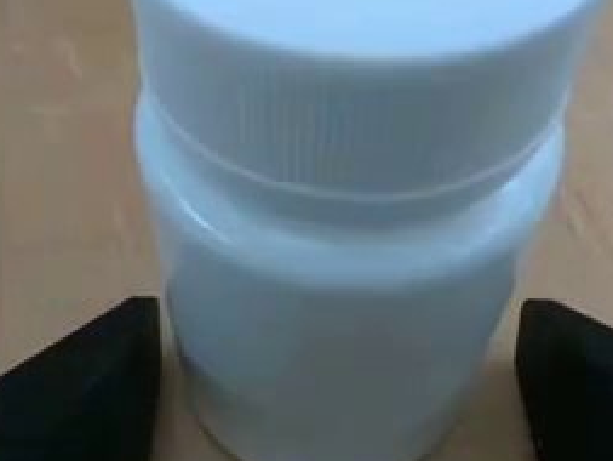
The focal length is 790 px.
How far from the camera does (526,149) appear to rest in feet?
0.198

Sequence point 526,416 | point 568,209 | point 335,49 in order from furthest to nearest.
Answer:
point 568,209
point 526,416
point 335,49

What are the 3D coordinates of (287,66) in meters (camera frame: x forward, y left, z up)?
(0.049, 0.001, 0.010)

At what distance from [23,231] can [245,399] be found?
0.188ft

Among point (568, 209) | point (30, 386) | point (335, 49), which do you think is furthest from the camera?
point (568, 209)

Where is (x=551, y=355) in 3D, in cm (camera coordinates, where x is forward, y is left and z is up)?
(9.6, -2.9, -1.5)

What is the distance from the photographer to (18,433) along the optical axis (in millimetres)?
66

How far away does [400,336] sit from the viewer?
7.0 centimetres

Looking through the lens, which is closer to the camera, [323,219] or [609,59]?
[323,219]

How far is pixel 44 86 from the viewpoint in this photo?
143 millimetres

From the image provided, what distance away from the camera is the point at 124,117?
0.138 meters

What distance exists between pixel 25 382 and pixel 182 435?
1.29 inches

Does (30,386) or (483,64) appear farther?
(30,386)

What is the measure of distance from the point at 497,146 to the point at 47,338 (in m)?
0.078

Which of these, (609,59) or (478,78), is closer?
(478,78)

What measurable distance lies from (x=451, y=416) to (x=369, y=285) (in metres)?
0.043

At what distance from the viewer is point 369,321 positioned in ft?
0.220

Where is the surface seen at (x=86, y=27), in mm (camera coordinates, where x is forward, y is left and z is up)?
(153, 44, 41)

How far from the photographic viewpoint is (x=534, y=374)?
102mm

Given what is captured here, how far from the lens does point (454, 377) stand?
0.280ft

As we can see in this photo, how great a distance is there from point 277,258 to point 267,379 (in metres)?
0.020

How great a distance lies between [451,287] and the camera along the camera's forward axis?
6.6cm
